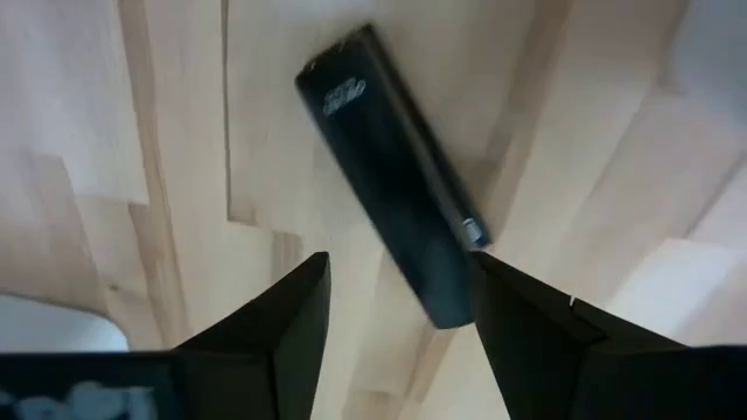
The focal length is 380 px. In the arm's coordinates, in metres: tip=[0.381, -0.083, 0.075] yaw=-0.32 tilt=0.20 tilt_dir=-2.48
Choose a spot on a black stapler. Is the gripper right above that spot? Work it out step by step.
Black stapler: at (397, 175)
Going straight down, the gripper lands at: (410, 210)
Error right in the picture ≈ -0.006 m
Error up in the picture ≈ 0.013 m
Picture right, in the arm's axes = (cos(yaw), sin(yaw)) = (cos(-0.32), sin(-0.32)) = (0.949, -0.315)
Picture up, in the arm's axes = (-sin(yaw), cos(yaw)) = (0.315, 0.949)
Move = error right · picture right + error up · picture up = -0.006 · (0.949, -0.315) + 0.013 · (0.315, 0.949) = (-0.002, 0.014) m
Goal = tip + move = (0.381, -0.083) + (-0.002, 0.014) = (0.379, -0.069) m
Length of the move = √((-0.002)² + 0.014²) = 0.014 m
Lined up (within 0.02 m)? 0.014 < 0.02, so yes
